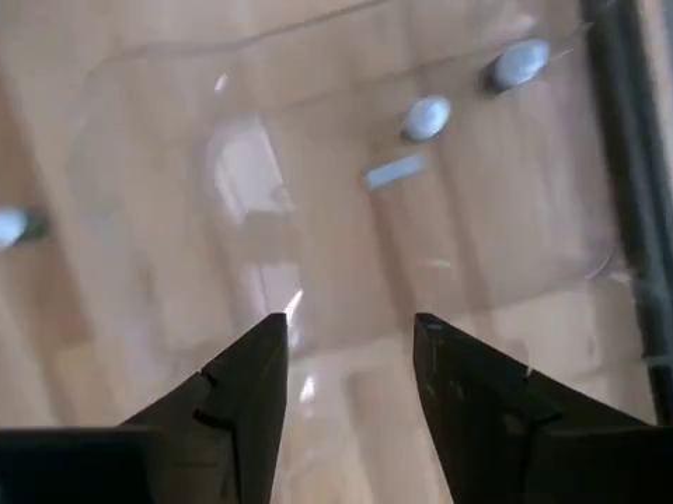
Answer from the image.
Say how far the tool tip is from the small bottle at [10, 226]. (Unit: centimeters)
The fingertips are 21.2cm from the small bottle at [10, 226].
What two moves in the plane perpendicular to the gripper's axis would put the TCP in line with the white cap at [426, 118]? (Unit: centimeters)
In gripper coordinates, pointing the fingers straight at the white cap at [426, 118] calls for a shift of 4.3cm to the right and 4.0cm up.
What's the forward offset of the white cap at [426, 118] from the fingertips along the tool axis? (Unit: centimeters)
12.7cm from the fingertips.
